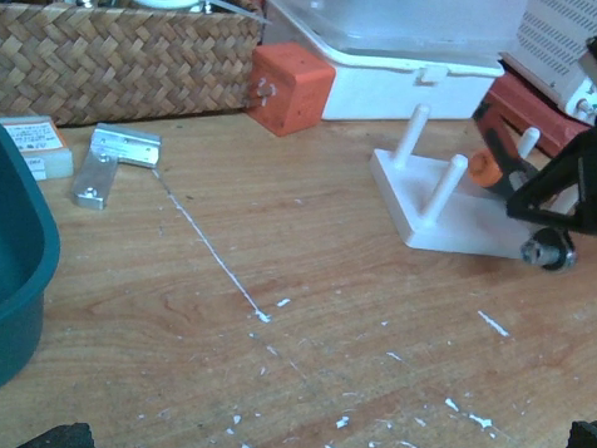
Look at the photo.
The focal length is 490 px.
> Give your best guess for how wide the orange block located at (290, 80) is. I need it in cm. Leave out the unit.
7
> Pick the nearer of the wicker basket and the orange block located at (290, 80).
wicker basket
